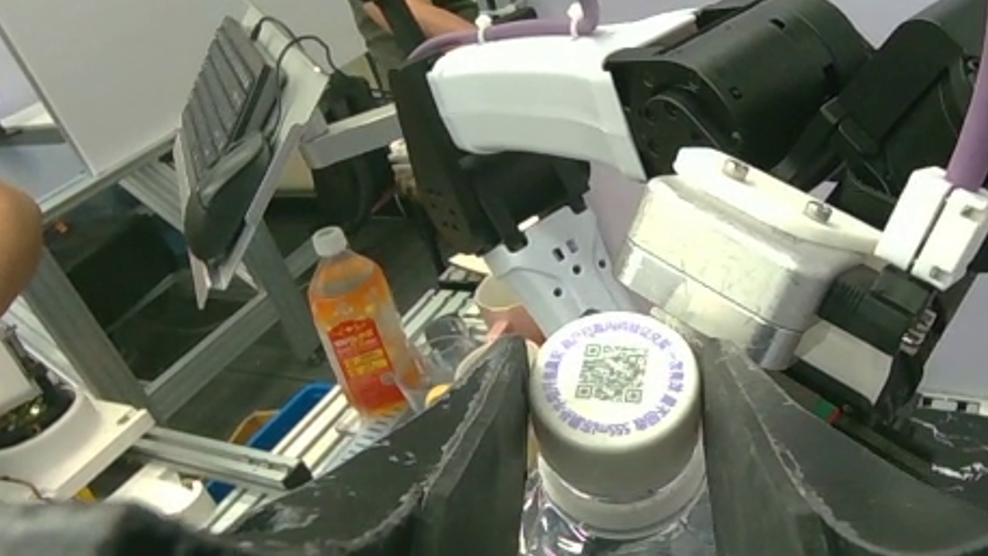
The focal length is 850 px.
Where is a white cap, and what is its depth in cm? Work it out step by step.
Position in the image: (617, 375)
Opposite edges: (611, 313), (621, 532)
Size in the image = √((621 - 611)² + (532 - 313)²) = 219 px
Actual size ≈ 3.8 cm
Depth = focal length × actual size / size in the image = 850 × 3.8 / 219 = 14.7 cm
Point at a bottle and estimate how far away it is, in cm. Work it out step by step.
Position in the image: (370, 358)
Opposite edges: (320, 338), (397, 308)
Size in the image = √((397 - 320)² + (338 - 308)²) = 83 px
Actual size ≈ 8.1 cm
Depth = focal length × actual size / size in the image = 850 × 8.1 / 83 = 83.0 cm
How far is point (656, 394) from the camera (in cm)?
13.7
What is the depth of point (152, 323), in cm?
255.8
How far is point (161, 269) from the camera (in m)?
2.681
